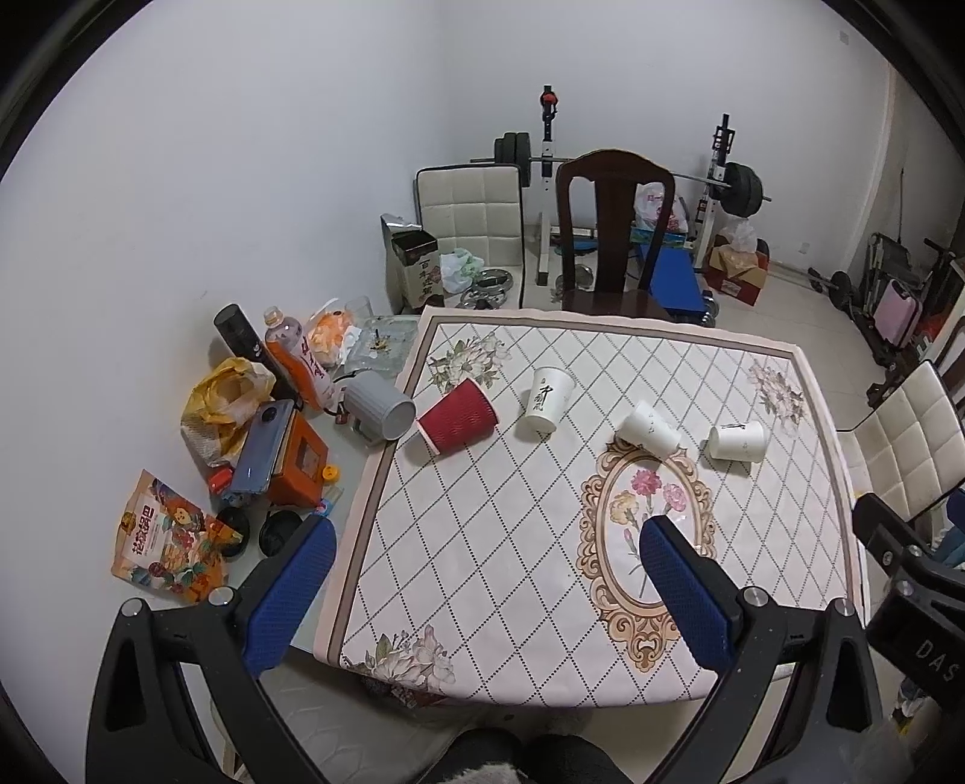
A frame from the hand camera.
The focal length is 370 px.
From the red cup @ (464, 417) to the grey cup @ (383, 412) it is 0.13m.
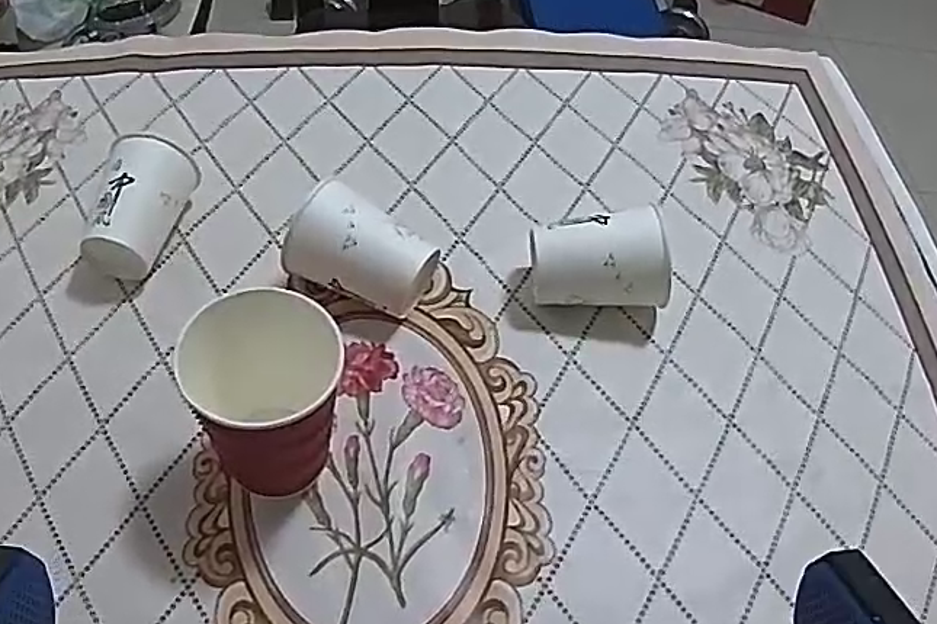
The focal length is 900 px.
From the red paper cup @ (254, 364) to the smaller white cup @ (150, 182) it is 0.21m.
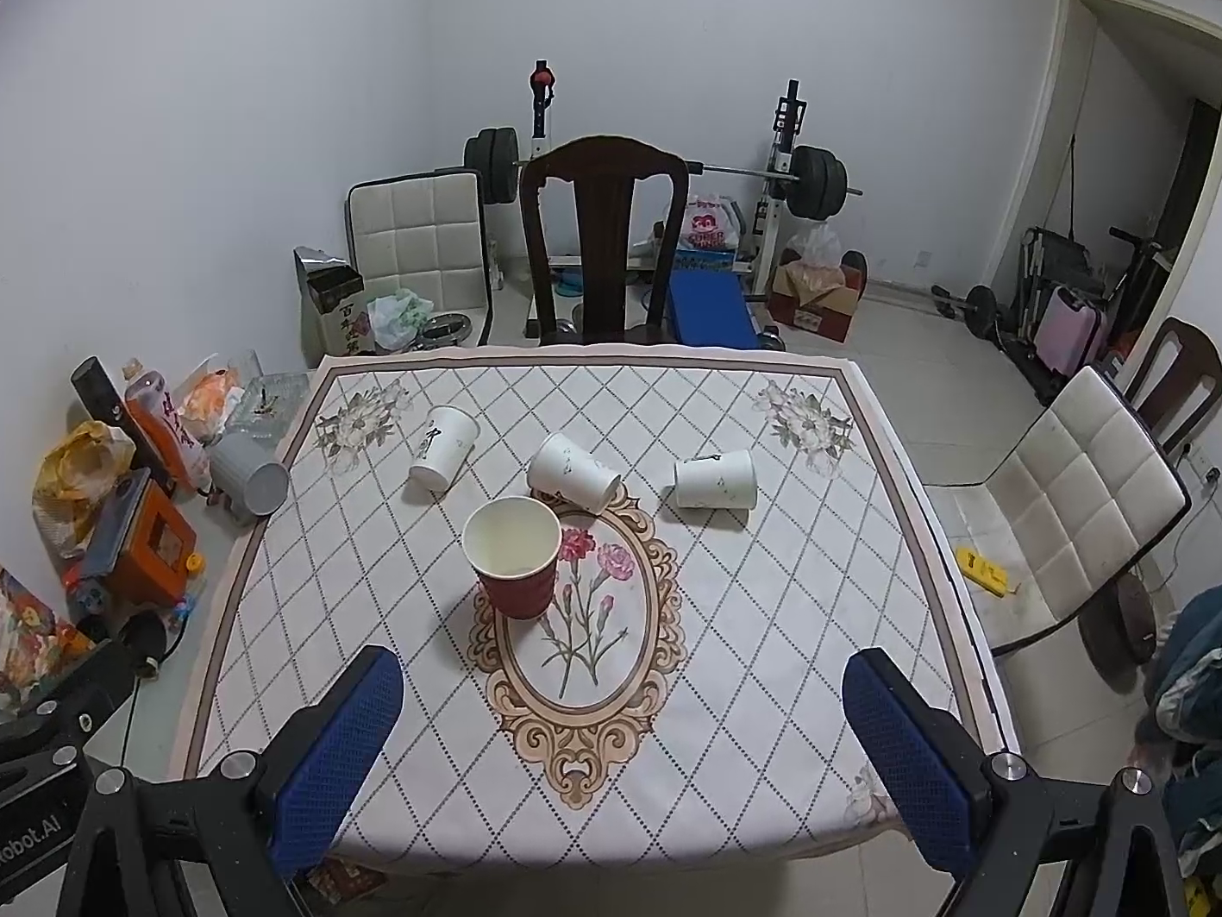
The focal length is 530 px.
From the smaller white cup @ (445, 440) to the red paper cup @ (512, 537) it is 0.20m.
